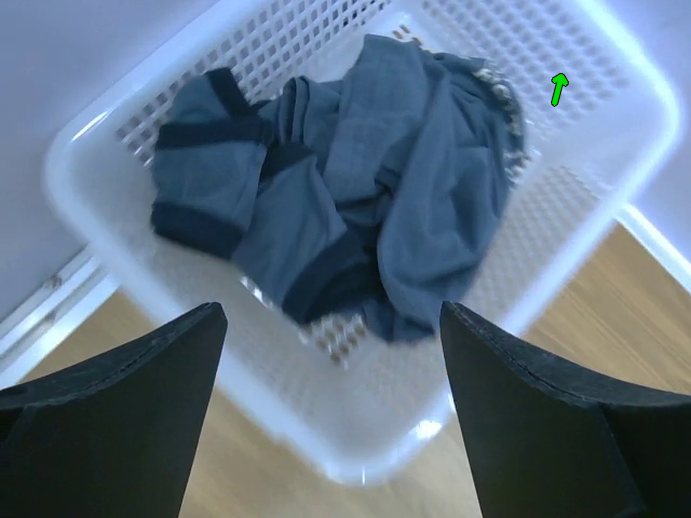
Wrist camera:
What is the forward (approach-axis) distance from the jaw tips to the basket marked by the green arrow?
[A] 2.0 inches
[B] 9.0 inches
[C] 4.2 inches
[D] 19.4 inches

B

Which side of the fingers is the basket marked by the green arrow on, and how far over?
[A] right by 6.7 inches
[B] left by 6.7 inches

A

